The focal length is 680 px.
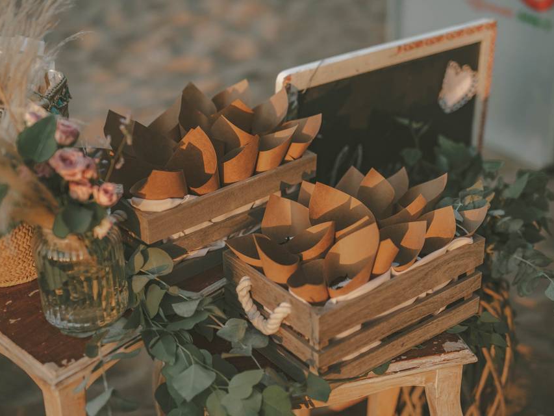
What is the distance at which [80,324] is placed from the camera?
0.95 meters

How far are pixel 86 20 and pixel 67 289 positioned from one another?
341 centimetres

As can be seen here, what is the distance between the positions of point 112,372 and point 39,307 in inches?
35.0

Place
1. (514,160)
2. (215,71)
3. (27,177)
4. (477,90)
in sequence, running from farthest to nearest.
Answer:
(215,71) → (514,160) → (477,90) → (27,177)

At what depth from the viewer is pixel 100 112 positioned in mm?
3175

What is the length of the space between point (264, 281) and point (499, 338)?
1.49ft

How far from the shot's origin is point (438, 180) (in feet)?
3.44

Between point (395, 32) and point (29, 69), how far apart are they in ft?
8.46

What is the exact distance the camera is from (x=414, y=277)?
92 cm

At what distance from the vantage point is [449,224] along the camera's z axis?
950 mm

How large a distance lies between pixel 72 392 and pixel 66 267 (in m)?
0.17

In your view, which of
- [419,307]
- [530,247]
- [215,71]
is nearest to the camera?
[419,307]

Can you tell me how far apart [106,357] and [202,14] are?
342 centimetres

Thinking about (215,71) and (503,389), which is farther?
(215,71)

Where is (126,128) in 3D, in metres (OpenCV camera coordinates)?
(-0.19, -0.10, 0.85)

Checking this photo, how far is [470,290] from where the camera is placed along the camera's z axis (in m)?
1.02

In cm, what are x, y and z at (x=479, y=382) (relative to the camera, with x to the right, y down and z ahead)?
(39, 34, 131)

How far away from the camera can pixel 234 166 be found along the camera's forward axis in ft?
3.40

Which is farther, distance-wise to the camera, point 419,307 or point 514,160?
point 514,160

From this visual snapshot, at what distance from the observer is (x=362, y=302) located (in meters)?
0.88

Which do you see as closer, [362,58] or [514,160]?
[362,58]

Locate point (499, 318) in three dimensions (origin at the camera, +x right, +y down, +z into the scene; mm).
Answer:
(419, 207, 1279)

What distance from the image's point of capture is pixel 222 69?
11.6 feet
